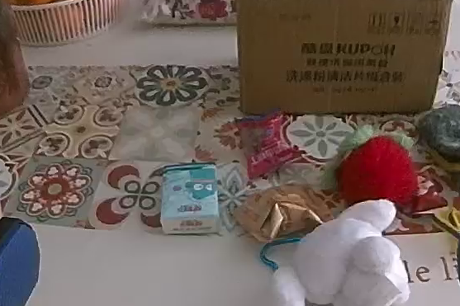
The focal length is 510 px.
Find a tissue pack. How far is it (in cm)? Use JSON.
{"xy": [190, 196], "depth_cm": 45.4}
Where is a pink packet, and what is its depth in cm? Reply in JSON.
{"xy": [267, 149], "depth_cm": 52.1}
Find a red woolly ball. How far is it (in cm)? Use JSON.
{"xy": [378, 171], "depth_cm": 44.5}
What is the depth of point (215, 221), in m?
0.44
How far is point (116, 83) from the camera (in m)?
0.67
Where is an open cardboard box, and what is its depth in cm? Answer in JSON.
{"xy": [341, 33], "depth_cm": 53.5}
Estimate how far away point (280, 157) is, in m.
0.52
